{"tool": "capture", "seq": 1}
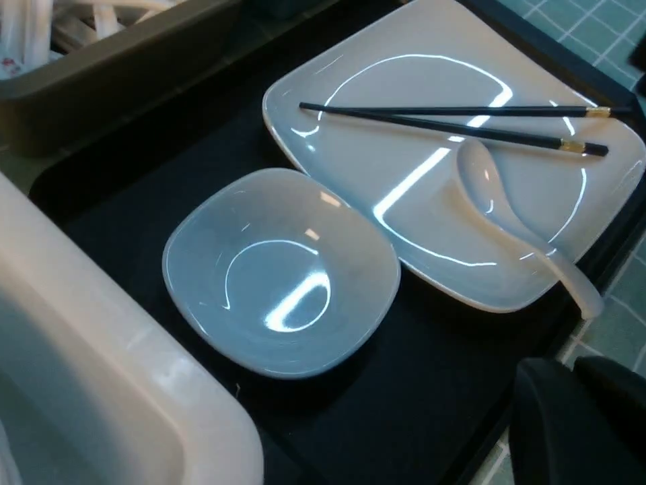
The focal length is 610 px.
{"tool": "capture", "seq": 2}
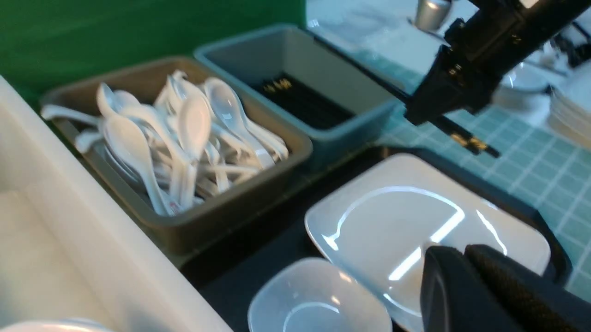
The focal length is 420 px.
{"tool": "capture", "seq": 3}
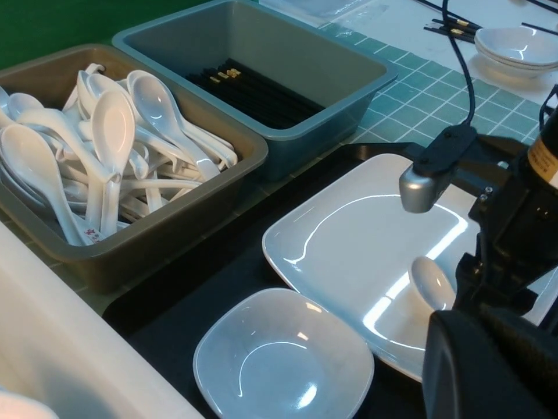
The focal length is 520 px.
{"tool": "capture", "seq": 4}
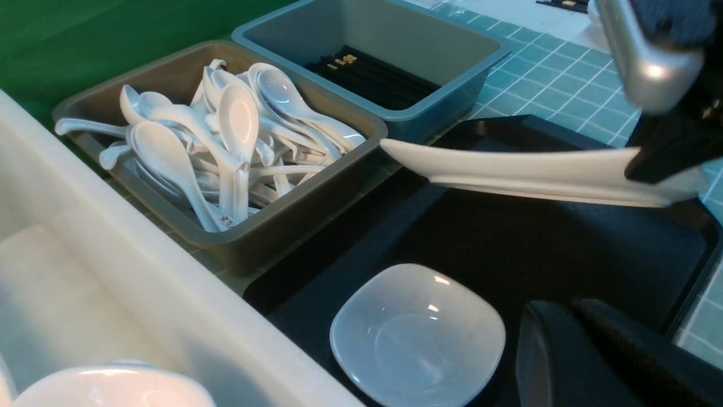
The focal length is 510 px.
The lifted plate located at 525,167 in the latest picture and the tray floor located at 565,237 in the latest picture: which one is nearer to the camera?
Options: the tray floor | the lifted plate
the lifted plate
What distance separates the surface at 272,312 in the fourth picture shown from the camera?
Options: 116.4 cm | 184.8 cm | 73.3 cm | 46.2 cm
46.2 cm
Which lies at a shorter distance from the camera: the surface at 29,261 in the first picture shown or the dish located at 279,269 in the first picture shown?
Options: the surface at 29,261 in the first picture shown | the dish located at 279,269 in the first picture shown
the surface at 29,261 in the first picture shown
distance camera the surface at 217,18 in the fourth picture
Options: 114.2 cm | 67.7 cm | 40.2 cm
67.7 cm
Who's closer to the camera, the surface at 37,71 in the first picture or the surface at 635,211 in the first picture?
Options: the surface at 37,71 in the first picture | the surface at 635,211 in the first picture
the surface at 37,71 in the first picture
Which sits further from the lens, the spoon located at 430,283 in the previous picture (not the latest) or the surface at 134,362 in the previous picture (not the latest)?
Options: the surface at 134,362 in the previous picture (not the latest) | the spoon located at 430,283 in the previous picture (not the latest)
the spoon located at 430,283 in the previous picture (not the latest)
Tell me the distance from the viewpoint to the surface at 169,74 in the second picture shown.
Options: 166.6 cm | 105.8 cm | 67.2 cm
67.2 cm
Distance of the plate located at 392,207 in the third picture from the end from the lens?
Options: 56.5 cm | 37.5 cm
56.5 cm
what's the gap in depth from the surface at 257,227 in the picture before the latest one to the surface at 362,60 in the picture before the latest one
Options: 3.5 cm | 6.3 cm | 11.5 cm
11.5 cm
